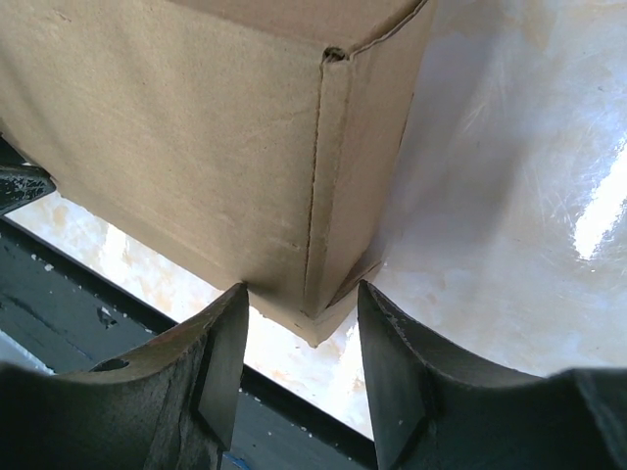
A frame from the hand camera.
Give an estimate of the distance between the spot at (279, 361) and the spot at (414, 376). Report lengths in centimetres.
15 cm
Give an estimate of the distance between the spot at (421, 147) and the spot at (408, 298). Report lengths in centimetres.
6 cm
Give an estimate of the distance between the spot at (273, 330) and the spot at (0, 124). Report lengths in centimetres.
17 cm
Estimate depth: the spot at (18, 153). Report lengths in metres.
0.19 m
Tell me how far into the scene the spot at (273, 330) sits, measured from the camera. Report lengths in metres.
0.21 m
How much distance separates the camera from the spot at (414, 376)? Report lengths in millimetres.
72 mm
